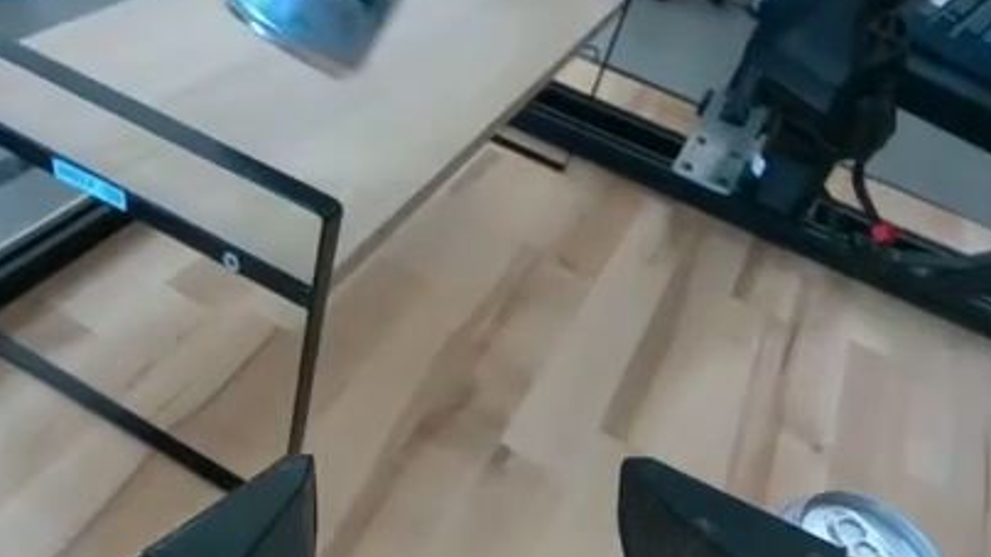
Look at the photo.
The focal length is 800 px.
**Question:** Along the tool's pointing axis, how far past the tip is the can @ (847, 518)?
[A] 329 millimetres
[B] 152 millimetres
[C] 711 millimetres
[D] 71 millimetres
**Answer:** B

**Question:** If you want to line up with the can @ (847, 518), is it a left or a right move?
[A] right
[B] left
**Answer:** A

**Question:** In the gripper frame, how far must I translate up or down so I'm aligned with the can @ (847, 518)?
[A] down 98 millimetres
[B] up 98 millimetres
**Answer:** A

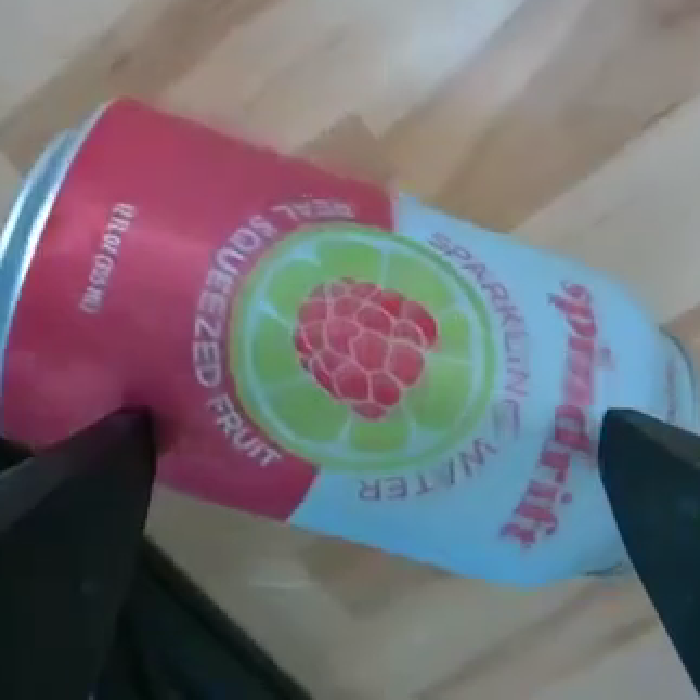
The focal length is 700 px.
**Question:** In the gripper frame, how far must I translate up or down so I'm aligned with the can? In mm, please. A rough figure will do.
**Answer:** up 13 millimetres

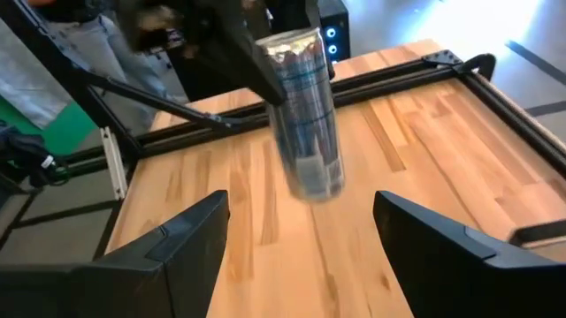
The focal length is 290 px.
**Question:** In the gripper frame, how far must I translate up or down so I'm aligned with the can? In mm, please. A rough figure will do.
**Answer:** up 11 millimetres

